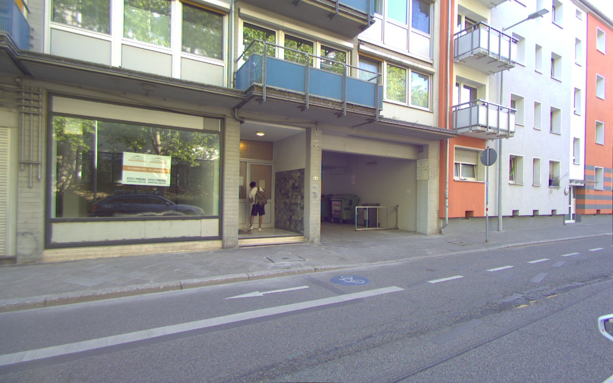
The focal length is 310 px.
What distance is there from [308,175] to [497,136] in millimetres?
9261

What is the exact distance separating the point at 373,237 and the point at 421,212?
299 centimetres

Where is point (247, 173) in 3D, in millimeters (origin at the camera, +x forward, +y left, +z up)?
(11039, 2150, 699)

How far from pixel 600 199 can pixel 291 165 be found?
21.7 metres

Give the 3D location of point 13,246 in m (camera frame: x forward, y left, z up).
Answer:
(6.12, 5.75, -0.98)

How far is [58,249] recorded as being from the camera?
6.51 m

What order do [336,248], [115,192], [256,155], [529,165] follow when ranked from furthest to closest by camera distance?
[115,192] > [529,165] > [256,155] > [336,248]

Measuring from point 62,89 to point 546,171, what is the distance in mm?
20733

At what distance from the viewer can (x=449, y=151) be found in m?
12.5

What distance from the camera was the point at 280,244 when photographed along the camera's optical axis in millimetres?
8761

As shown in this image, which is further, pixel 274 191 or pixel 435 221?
pixel 435 221

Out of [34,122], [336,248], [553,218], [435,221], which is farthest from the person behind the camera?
[553,218]

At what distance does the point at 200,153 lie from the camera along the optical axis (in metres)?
9.96

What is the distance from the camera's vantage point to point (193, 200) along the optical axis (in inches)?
449

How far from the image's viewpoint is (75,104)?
261 inches

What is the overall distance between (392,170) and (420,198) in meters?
2.01

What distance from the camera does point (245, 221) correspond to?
1104cm

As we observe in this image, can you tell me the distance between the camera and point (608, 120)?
2077 cm

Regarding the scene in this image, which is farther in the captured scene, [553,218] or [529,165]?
[553,218]

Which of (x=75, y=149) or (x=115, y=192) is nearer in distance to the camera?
(x=75, y=149)

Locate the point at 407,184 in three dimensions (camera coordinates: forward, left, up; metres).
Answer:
(13.10, -4.10, 0.35)

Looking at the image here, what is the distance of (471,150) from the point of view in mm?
13786

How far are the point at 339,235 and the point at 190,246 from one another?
4842 millimetres
